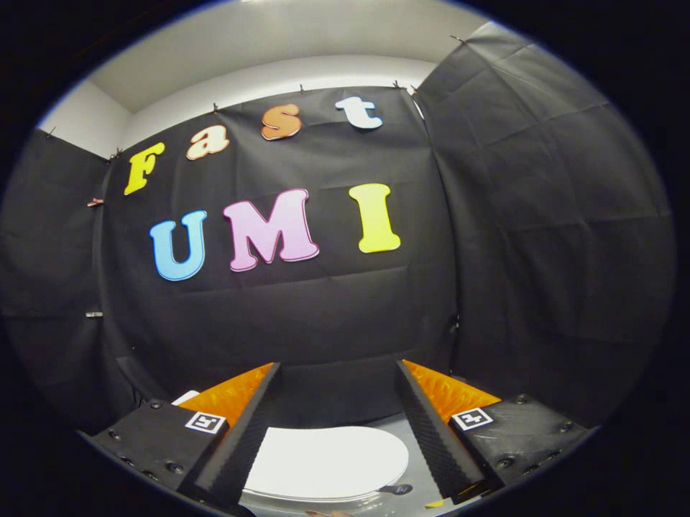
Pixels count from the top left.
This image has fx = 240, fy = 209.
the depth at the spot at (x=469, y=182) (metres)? 0.775 metres
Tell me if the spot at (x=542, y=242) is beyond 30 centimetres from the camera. yes
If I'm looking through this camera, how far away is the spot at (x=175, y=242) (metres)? 0.832 metres
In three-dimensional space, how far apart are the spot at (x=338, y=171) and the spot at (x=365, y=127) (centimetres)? 31.5 centimetres
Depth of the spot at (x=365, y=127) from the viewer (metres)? 0.920 metres
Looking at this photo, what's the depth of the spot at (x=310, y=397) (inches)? 30.8 inches
